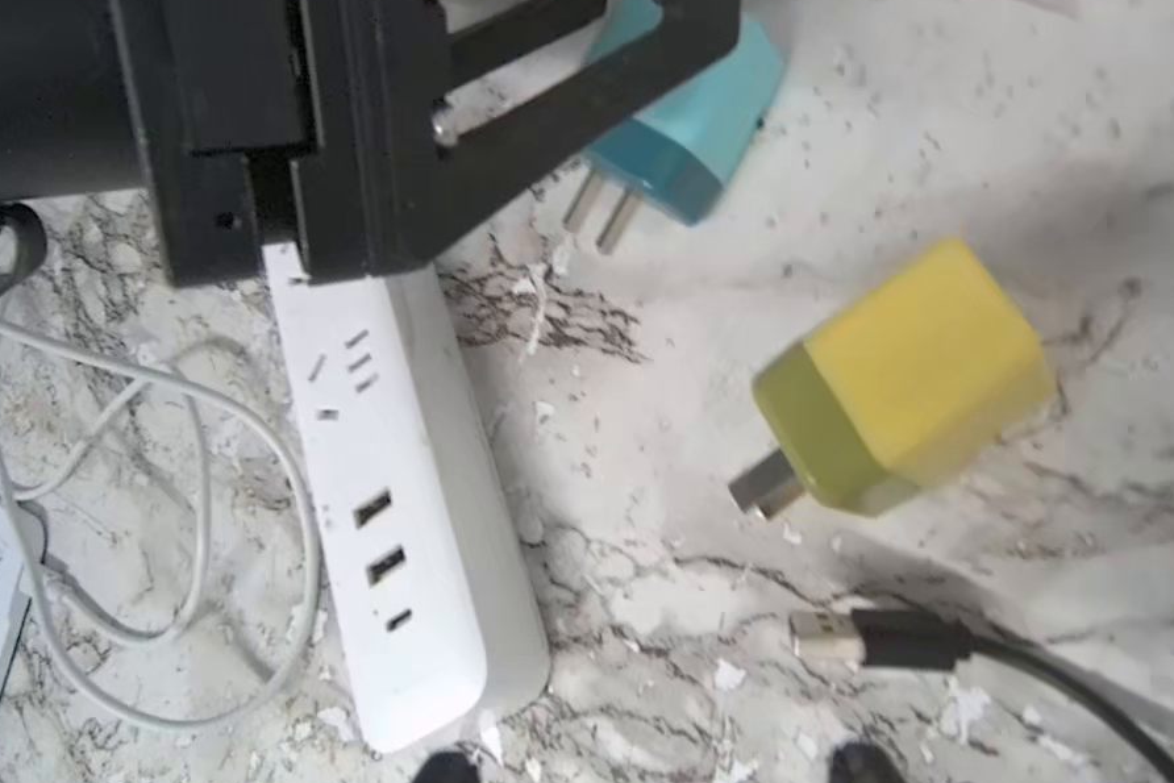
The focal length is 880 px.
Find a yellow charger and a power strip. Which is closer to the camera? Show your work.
Yellow charger: pixel (906, 382), depth ≈ 14.8 cm
Power strip: pixel (396, 503), depth ≈ 21.6 cm
Depths: 14.8 < 21.6
Answer: yellow charger
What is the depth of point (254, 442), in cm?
28.6
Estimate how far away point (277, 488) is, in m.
0.276
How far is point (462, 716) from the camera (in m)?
0.196
